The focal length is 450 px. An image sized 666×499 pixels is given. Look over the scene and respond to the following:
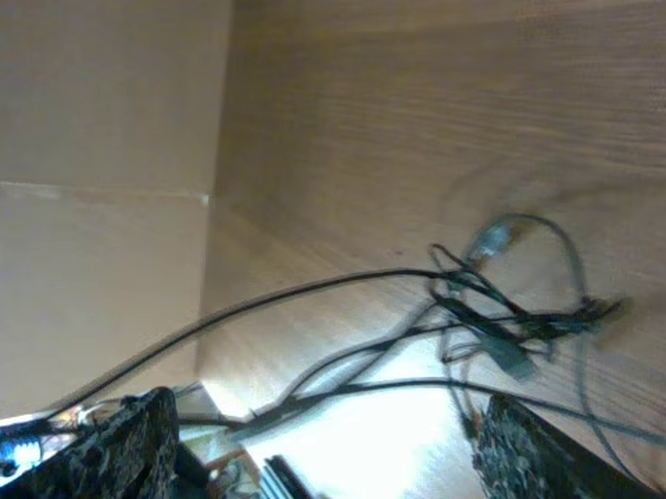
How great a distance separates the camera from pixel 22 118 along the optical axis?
0.69 meters

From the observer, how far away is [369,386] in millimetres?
504

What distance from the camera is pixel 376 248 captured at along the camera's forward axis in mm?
490

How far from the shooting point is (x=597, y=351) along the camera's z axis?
308 mm

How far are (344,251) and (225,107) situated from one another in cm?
43.4

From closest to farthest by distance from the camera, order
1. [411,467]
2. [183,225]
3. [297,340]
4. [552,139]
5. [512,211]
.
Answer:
[552,139] < [512,211] < [411,467] < [297,340] < [183,225]

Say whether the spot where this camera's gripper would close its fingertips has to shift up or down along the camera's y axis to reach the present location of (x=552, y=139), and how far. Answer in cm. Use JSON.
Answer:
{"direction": "up", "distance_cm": 11.6}

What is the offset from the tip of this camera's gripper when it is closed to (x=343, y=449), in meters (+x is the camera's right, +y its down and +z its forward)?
(0.013, 0.209, 0.450)

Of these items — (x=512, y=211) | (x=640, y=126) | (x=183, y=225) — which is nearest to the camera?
(x=640, y=126)

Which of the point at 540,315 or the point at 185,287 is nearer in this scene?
the point at 540,315

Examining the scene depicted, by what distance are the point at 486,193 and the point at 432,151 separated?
7.4 centimetres

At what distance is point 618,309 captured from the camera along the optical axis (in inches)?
11.70

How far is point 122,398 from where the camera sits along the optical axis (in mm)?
896

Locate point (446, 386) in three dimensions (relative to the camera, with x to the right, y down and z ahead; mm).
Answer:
(105, 126, 416)

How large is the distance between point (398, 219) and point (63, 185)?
587mm

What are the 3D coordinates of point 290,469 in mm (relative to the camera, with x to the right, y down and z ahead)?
(-61, 317, 648)

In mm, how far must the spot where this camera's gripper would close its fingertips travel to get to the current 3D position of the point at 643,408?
284

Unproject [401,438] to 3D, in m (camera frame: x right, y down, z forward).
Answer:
(0.071, 0.196, 0.465)

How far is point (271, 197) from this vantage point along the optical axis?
2.237ft

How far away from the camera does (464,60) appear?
394 millimetres

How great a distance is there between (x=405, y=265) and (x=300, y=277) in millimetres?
203

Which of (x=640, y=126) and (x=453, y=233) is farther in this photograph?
(x=453, y=233)

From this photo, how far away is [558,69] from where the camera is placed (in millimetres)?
327

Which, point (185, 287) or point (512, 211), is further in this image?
point (185, 287)

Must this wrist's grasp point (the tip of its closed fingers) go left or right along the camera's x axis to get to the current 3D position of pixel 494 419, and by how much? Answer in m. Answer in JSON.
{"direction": "right", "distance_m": 0.032}

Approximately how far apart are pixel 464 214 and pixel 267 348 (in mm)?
415

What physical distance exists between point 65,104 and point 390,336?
2.061 ft
